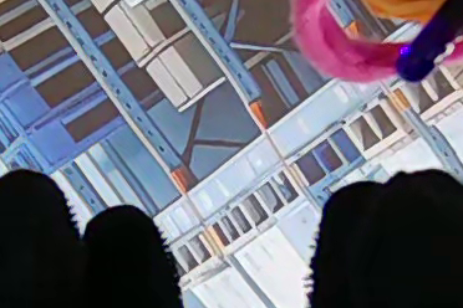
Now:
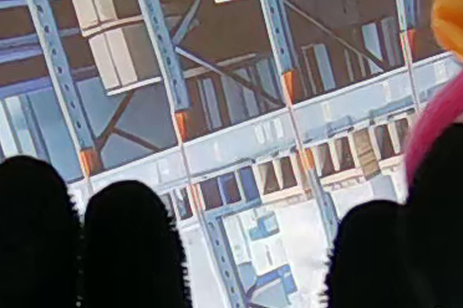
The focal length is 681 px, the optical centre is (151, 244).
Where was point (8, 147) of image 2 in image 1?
[104, 191]
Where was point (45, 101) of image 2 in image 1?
[124, 138]
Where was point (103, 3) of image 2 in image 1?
[149, 29]
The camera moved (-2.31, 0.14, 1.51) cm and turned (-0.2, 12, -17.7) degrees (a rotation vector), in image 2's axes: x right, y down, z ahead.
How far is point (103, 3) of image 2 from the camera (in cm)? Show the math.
Same point in image 1: (149, 29)
Lens distortion: small
Without the rotation = (149, 29) rotated by (0.2, -12, 17.7) degrees = (74, 11)
Disparity in x = 74 − 103 = -29 px
Pixels from centre = 74 − 151 = -77 px
Depth = (focal length × move right − pixels from centre × move ahead) ÷ disparity = (681 × (-2.31) − (-77) × 1.51) ÷ (-29) = (-1573.11 − (-116.27)) ÷ (-29) = -1456.84 ÷ (-29) = 50.2 cm
